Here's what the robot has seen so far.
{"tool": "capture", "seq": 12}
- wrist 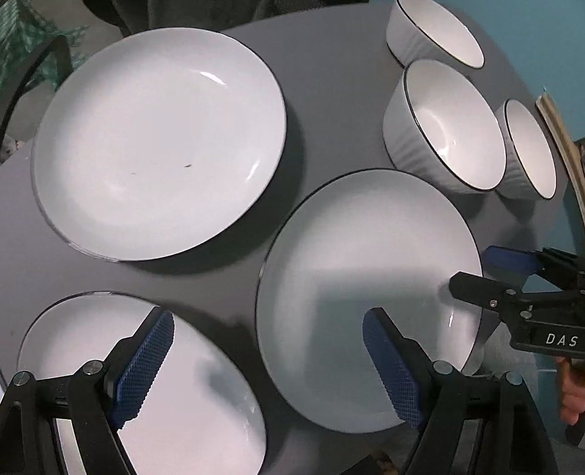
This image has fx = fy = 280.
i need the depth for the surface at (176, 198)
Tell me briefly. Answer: It's roughly 15.7 centimeters from the lens.
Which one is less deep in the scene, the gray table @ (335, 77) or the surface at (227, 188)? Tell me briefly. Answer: Looks like the surface at (227, 188).
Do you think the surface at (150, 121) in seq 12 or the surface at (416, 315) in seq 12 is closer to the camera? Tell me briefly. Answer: The surface at (150, 121) in seq 12, I think.
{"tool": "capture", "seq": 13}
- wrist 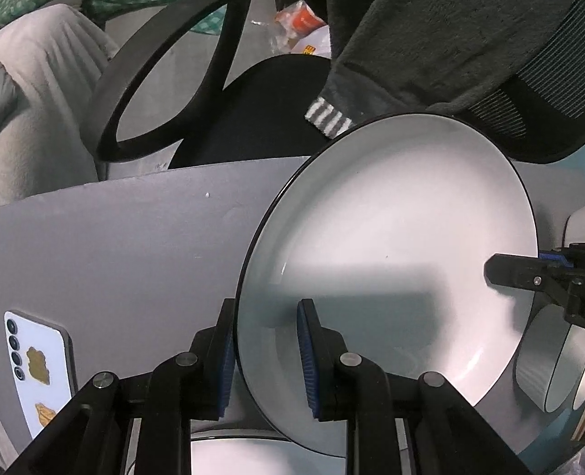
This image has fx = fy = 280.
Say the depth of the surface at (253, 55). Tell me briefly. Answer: 83.5 centimeters.
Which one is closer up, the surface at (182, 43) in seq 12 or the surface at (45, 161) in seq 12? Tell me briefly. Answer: The surface at (45, 161) in seq 12 is closer to the camera.
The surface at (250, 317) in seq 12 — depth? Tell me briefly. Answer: 16.1 centimeters from the camera.
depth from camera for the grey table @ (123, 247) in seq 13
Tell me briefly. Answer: Estimated at 14.6 centimeters.
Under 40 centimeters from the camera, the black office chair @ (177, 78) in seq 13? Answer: No.
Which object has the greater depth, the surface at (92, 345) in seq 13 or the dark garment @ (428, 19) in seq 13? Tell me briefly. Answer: I'd go with the dark garment @ (428, 19) in seq 13.
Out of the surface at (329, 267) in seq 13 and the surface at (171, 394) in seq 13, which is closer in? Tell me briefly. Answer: I'd say the surface at (171, 394) in seq 13.
